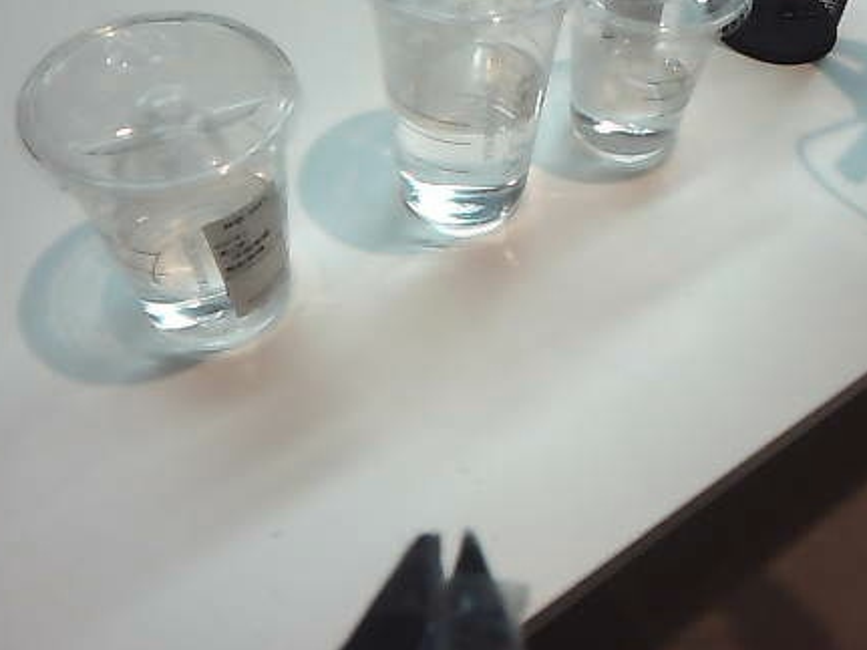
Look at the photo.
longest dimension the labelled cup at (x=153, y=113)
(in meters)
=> approximately 0.13 m
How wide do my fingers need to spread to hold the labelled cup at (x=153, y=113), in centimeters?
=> approximately 9 cm
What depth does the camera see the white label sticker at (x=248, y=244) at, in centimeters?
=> approximately 36 cm
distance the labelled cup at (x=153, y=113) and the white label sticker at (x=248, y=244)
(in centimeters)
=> approximately 6 cm
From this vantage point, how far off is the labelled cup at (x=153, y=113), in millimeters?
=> approximately 323 mm
